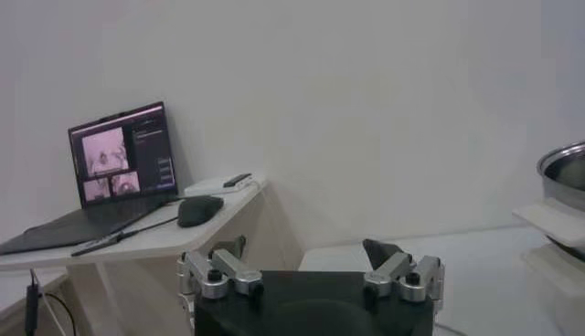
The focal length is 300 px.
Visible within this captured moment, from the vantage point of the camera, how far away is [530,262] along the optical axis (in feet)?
1.12

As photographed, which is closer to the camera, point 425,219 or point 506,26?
point 506,26

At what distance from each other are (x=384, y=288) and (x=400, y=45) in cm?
60.0

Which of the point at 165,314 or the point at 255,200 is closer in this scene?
the point at 255,200

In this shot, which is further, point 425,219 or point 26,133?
point 26,133

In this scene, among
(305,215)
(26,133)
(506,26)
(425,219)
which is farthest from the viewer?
(26,133)

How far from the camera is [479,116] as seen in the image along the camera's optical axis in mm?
615

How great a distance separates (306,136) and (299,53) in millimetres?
190

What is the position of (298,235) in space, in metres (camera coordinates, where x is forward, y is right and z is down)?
(0.781, 0.012, 0.171)

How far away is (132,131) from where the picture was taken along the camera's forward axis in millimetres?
815

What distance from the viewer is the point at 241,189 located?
0.68 meters

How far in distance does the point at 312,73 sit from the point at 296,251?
449 millimetres

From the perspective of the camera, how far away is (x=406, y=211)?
0.70 metres

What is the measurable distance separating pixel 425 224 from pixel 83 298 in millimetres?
936

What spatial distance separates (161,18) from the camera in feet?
2.47

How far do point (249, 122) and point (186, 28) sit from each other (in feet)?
0.92

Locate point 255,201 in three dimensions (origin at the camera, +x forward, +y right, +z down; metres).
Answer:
(0.793, -0.101, 0.084)

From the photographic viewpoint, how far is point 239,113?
752 mm

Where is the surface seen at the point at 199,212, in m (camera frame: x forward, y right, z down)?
(0.528, -0.165, 0.075)

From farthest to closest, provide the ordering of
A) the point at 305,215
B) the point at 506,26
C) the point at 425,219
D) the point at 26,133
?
the point at 26,133 → the point at 305,215 → the point at 425,219 → the point at 506,26

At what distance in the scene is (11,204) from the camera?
3.437ft

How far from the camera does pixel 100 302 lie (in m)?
0.85

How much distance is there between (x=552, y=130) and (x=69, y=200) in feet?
4.27
